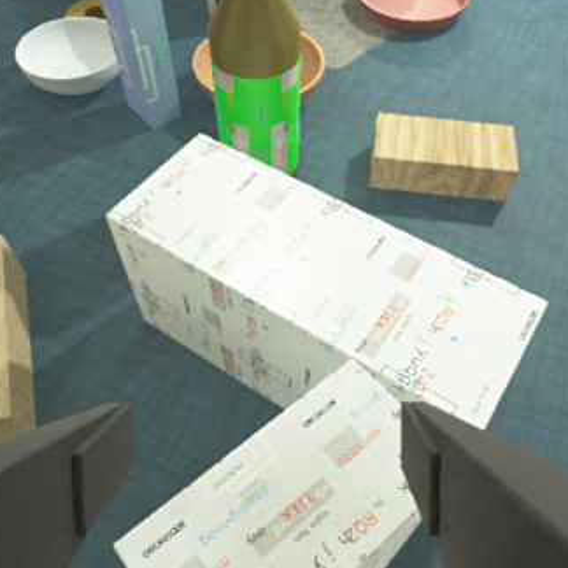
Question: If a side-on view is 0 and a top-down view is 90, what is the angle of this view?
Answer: 55 degrees.

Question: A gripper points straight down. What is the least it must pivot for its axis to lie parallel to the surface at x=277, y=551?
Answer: 90 degrees.

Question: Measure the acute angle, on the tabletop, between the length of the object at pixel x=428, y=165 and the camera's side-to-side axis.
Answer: 8 degrees.

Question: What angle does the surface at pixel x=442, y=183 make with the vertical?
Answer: 0 degrees.

